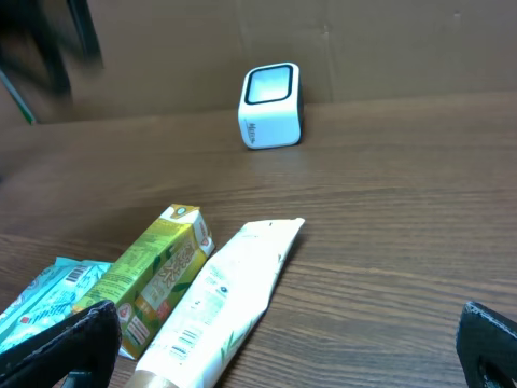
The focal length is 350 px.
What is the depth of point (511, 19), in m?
0.484
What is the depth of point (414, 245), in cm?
32.3
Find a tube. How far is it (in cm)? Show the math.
Pixel: (221, 307)
Endpoints: (191, 286), (251, 328)
Span in the image = √((251 − 191)² + (328 − 286)²) = 73 px
Physical span ≈ 5.8 cm
Depth = focal length × physical span ÷ span in the image = 350 × 5.8 ÷ 73 = 27.8 cm
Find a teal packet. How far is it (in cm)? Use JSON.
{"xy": [39, 308], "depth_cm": 31.8}
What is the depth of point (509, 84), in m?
0.532
